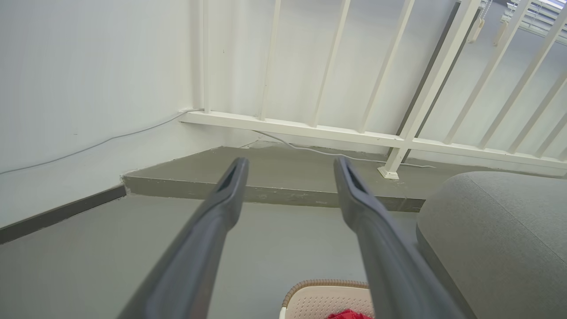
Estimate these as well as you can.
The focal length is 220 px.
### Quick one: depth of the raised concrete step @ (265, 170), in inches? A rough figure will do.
Approximately 33in.

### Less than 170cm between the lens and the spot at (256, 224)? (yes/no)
Yes.

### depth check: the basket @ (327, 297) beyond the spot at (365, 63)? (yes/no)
No.

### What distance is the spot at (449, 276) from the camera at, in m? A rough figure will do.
Approximately 0.54m.

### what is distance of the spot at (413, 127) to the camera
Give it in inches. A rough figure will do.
Approximately 33in.

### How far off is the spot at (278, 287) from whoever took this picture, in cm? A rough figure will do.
Approximately 55cm.

